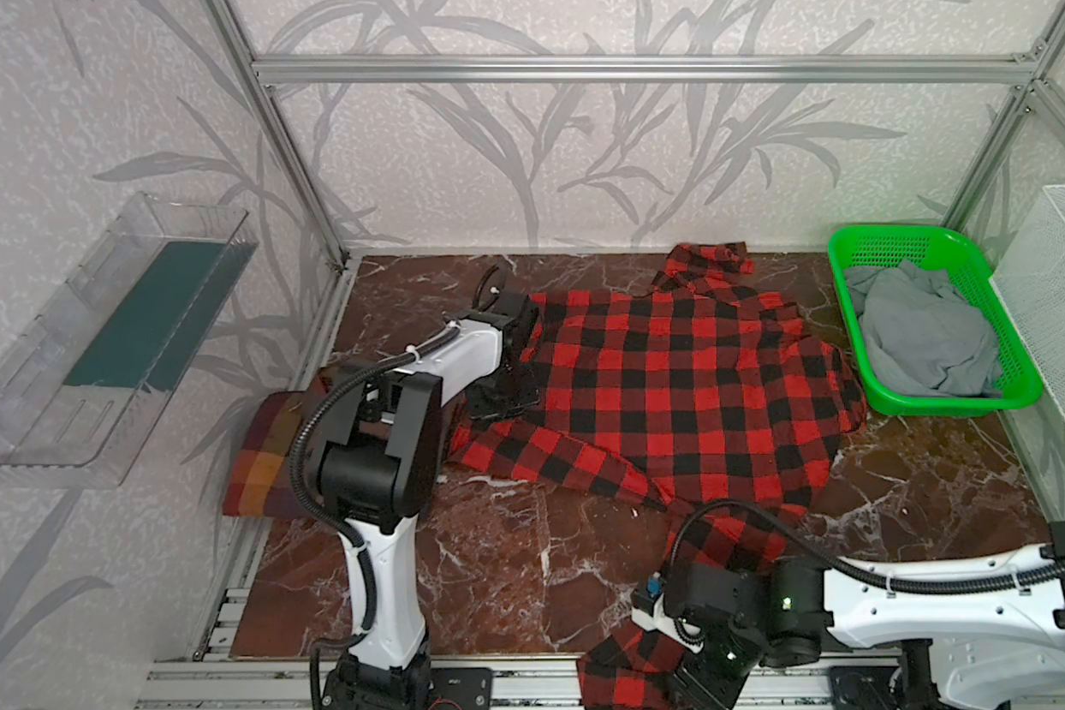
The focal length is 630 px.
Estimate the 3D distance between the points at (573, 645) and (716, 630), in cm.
26.2
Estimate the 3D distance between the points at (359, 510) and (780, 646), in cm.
40.1
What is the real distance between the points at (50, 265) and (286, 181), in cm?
49.5
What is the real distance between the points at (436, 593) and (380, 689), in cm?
19.0
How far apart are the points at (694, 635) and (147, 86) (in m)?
0.92
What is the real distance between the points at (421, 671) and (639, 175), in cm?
83.9
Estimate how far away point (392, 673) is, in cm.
64.0
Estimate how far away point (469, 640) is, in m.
0.81
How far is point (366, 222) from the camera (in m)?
1.23
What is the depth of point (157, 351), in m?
0.63
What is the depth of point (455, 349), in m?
0.66
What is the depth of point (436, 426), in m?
0.57
